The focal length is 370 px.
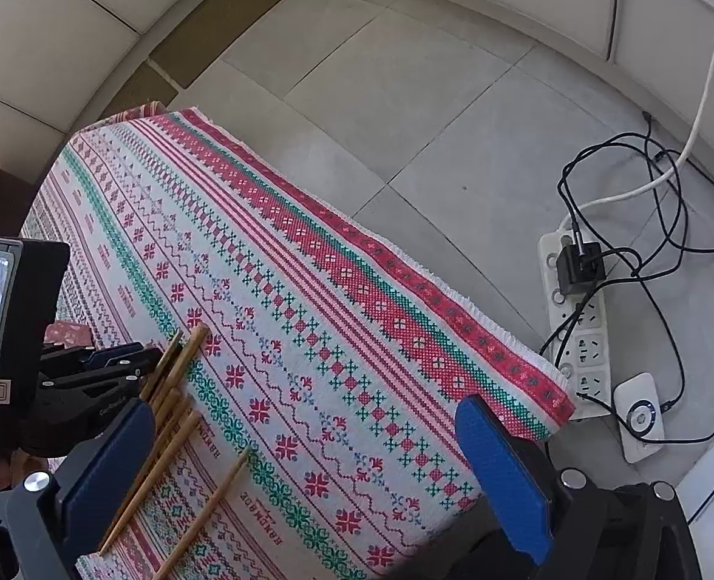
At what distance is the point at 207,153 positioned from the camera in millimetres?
293

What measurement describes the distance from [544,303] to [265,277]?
1.094 ft

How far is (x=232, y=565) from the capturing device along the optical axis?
0.196 m

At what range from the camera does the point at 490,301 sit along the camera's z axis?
433 mm

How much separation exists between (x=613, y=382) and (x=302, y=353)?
368mm

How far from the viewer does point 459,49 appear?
51.7 cm

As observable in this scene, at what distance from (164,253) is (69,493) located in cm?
25.1

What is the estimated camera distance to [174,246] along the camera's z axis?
272mm

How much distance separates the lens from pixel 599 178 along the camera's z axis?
0.403 m

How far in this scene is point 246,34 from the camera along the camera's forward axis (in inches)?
28.65

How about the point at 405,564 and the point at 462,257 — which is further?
the point at 462,257

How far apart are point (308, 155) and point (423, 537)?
1.803ft

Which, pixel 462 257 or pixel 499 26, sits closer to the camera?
pixel 462 257

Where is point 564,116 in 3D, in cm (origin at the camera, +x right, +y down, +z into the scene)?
(30.7, -24.6, 43.6)

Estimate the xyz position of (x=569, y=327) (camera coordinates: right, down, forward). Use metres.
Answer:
(0.234, 0.039, 0.362)

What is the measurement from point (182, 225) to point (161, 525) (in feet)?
0.808

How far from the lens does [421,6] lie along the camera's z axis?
1.848 ft

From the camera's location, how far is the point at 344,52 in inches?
23.63

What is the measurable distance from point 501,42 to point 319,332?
58.5cm

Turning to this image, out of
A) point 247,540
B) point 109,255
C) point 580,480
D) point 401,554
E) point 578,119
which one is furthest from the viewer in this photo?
point 578,119

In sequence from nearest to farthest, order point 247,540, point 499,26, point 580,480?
1. point 580,480
2. point 247,540
3. point 499,26

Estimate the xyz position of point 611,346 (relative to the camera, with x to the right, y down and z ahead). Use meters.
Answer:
(0.300, 0.062, 0.361)

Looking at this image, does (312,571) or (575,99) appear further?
(575,99)
